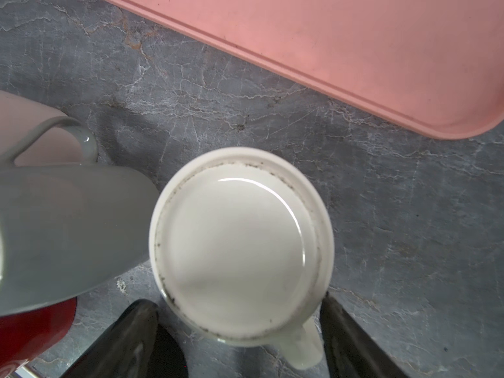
<question>Turning the image 90 degrees clockwise, in which half would the overturned grey glazed mug at pixel (34, 236) land, bottom or top?</question>
<answer>top</answer>
<question>From the camera's point of view, which way should the gripper move to get away from the overturned grey glazed mug at pixel (34, 236), left or right?</question>
<answer>right</answer>
